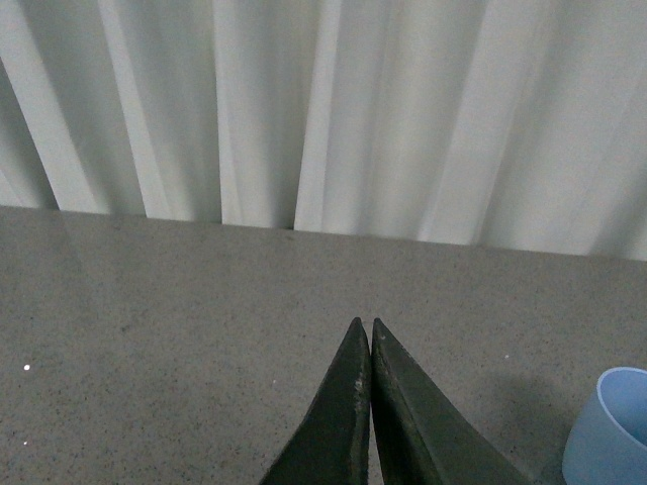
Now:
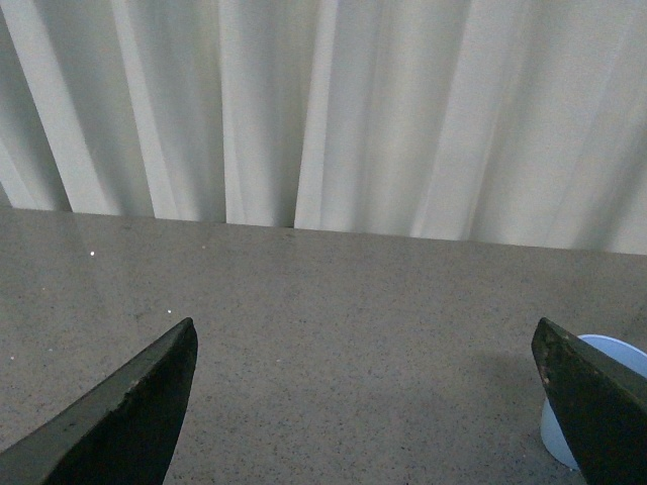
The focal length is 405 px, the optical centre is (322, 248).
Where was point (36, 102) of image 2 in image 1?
[17, 93]
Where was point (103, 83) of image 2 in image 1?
[89, 73]
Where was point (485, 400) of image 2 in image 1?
[501, 430]
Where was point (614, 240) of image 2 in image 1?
[634, 245]
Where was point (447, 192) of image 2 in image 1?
[457, 194]
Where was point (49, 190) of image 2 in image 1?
[34, 187]
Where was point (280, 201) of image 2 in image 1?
[279, 201]
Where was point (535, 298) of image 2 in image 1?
[551, 311]
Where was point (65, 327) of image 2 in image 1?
[44, 341]
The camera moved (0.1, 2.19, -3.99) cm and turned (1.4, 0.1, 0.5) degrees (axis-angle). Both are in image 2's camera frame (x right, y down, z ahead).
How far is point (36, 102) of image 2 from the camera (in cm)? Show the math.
In image 1: (17, 93)
Lens distortion: small
With the camera's turn undone = (17, 93) rotated by (-1.4, -0.1, -0.5) degrees = (17, 107)
Parallax in x = 17 − 36 = -19 px
Pixels from centre = 17 − 322 = -305 px
Depth = (focal length × move right − pixels from centre × move ahead) / parallax = (405 × 0.1 − (-305) × (-3.99)) / (-19) = (40.5 − 1216.95) / (-19) = -1176.45 / (-19) = 61.9 cm
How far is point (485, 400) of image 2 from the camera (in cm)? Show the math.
In image 1: (501, 430)
Lens distortion: small
With the camera's turn undone = (501, 430) rotated by (-1.4, -0.1, -0.5) degrees = (504, 440)
Parallax in y = 440 − 400 = 40 px
Pixels from centre = 440 − 248 = 192 px
Depth = (focal length × move down − pixels from centre × move ahead) / parallax = (405 × 2.19 − 192 × (-3.99)) / 40 = (886.95 − (-766.08)) / 40 = 1653.03 / 40 = 41.3 cm
